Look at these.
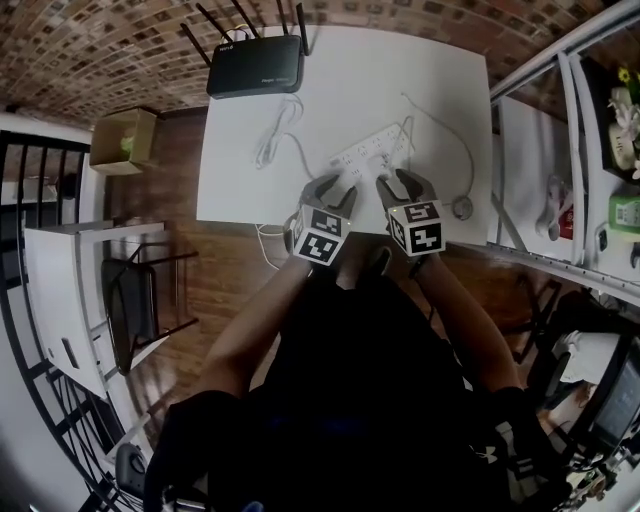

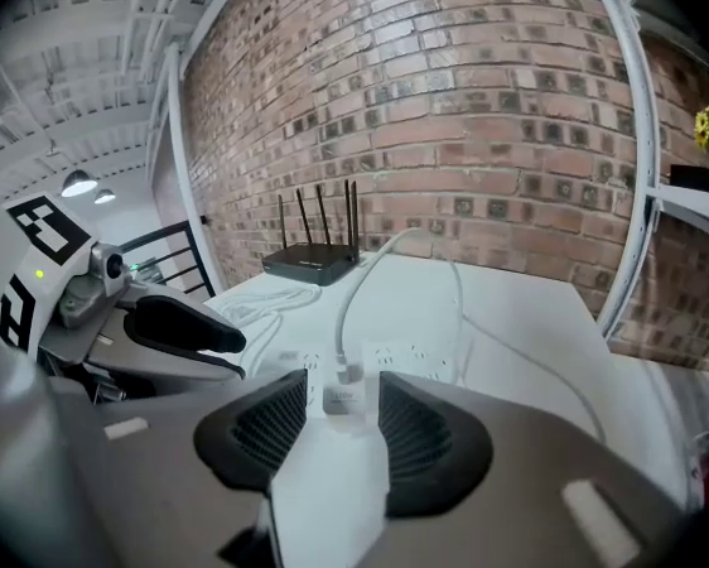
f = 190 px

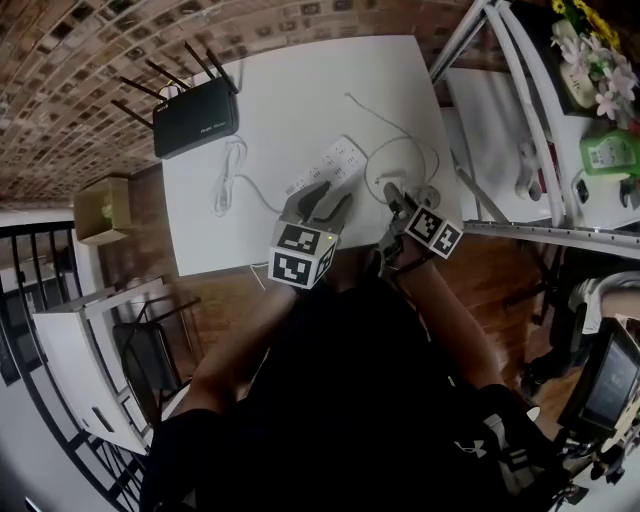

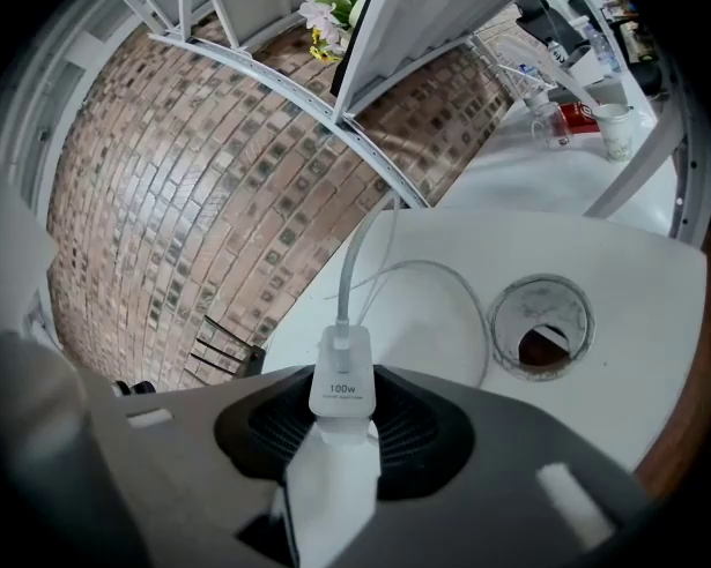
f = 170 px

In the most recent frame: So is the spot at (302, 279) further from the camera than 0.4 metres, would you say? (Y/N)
Y.

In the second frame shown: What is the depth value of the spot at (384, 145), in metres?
0.431

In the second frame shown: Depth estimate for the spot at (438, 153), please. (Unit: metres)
0.375

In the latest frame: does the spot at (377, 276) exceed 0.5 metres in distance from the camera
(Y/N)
N.

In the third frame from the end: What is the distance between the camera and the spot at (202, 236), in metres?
1.225

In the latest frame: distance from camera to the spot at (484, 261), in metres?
0.127

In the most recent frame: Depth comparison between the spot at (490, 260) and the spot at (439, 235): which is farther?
spot at (439, 235)

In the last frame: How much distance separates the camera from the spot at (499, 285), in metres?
0.107

